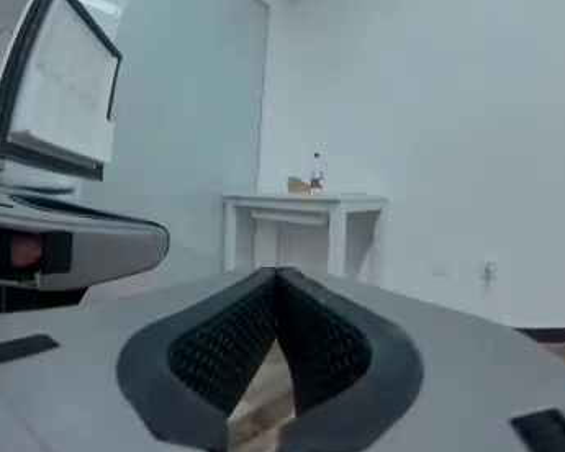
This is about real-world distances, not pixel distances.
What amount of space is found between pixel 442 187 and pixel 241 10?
182.6cm

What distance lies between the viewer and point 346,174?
5.135 ft

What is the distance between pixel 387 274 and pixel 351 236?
0.312m

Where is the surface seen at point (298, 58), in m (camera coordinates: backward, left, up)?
(-1.692, -0.142, 1.339)

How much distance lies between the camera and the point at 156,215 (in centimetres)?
123.5

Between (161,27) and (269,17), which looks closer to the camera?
(161,27)

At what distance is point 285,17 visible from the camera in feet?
5.531

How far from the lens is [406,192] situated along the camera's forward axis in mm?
1333

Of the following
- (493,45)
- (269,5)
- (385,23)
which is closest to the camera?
(493,45)

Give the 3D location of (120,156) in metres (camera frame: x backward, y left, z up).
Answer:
(-1.036, 0.784, 0.291)

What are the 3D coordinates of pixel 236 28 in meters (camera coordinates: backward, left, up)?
(-1.366, 0.335, 1.369)

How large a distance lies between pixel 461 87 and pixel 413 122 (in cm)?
33.2

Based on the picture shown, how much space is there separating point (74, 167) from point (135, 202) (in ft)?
1.994

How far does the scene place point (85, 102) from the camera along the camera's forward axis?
0.530m

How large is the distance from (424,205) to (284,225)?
3.354 ft

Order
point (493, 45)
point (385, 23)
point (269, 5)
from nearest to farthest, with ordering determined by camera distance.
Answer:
point (493, 45), point (385, 23), point (269, 5)

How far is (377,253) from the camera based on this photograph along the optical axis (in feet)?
4.752

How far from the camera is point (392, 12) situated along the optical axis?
116.1 cm

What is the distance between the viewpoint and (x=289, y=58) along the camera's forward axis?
175.8 cm

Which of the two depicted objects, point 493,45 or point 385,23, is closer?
point 493,45

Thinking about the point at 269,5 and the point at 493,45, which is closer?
the point at 493,45

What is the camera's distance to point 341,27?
1.417 m

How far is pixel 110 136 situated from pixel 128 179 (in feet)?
1.639
